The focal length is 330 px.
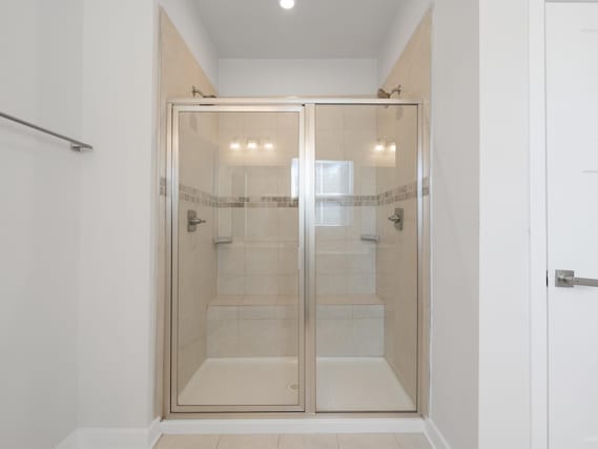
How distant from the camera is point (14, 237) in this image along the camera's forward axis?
131 cm

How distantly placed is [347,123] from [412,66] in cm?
57

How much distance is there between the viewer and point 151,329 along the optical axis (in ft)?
5.70

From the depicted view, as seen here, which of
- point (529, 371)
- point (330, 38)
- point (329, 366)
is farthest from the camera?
point (330, 38)

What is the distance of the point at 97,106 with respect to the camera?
170 cm

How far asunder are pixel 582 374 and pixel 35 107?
246cm

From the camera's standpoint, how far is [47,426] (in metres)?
1.48

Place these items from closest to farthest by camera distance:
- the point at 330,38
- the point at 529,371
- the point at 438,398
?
the point at 529,371, the point at 438,398, the point at 330,38

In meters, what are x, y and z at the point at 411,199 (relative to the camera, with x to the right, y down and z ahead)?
(0.66, -0.15, 1.96)

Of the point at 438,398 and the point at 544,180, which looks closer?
the point at 544,180

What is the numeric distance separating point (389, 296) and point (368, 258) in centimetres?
27

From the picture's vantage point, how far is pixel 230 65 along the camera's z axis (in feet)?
10.9

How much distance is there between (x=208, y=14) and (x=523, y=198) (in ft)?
8.28

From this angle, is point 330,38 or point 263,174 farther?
point 330,38

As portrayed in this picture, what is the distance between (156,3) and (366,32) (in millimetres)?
1758

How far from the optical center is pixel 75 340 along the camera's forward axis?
1.66 m

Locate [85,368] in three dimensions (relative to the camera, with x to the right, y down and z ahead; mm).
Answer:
(-1067, 720, 1680)

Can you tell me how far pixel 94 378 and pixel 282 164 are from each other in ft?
4.92

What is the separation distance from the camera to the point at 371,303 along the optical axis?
6.74 ft

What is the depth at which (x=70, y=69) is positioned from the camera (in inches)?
63.4

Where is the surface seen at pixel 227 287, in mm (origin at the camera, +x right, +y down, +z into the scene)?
(-452, 399, 2115)

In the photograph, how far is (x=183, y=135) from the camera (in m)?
1.95
